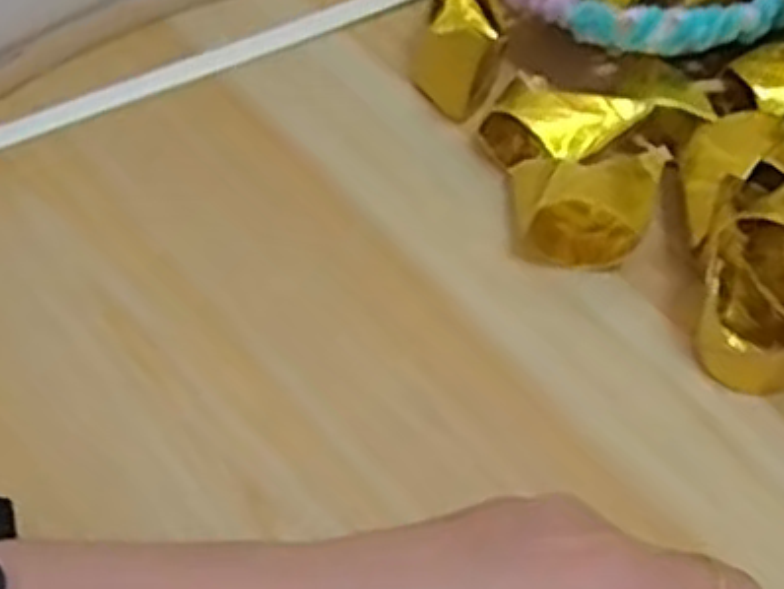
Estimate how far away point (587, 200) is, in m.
0.385
